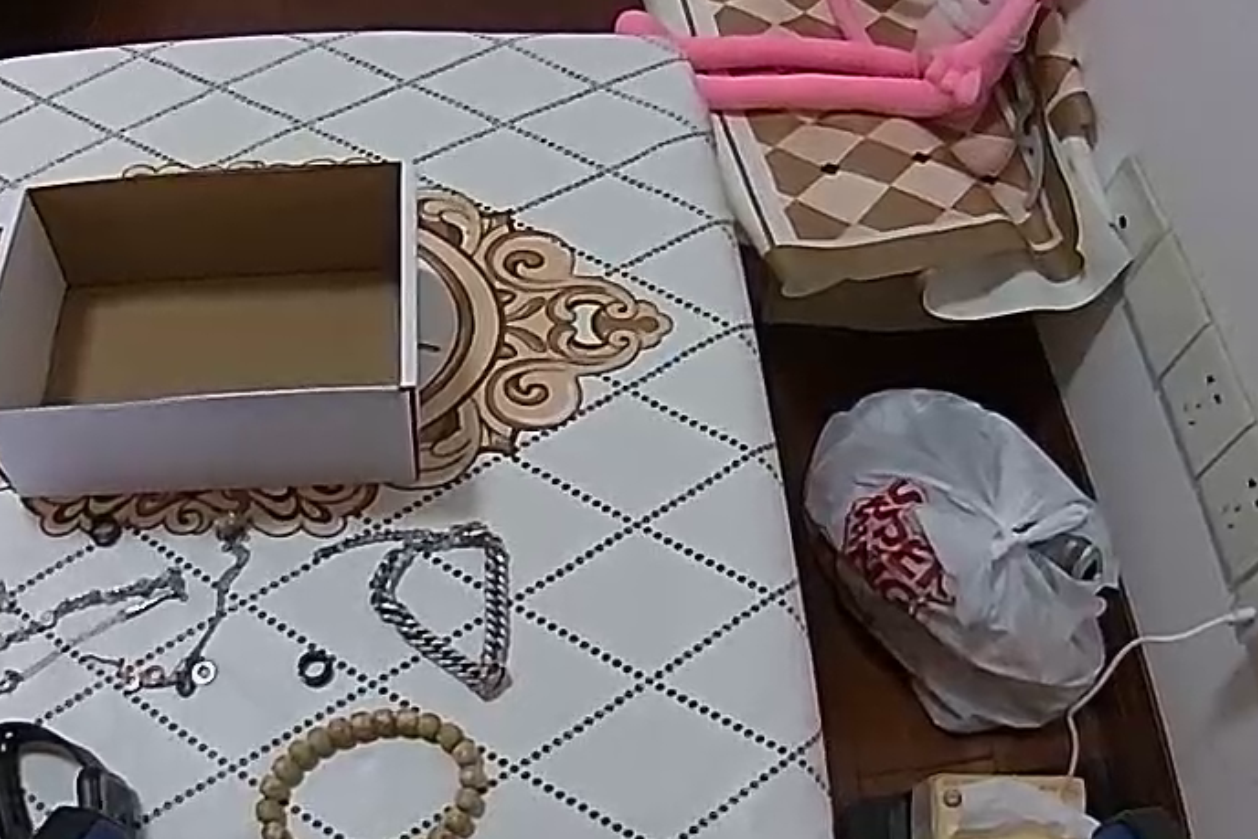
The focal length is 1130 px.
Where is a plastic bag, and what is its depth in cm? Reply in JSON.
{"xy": [966, 551], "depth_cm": 79.0}
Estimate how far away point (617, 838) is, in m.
0.408
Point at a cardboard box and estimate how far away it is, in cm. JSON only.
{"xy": [205, 329], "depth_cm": 49.4}
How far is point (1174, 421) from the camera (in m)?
0.815
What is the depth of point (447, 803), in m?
0.408
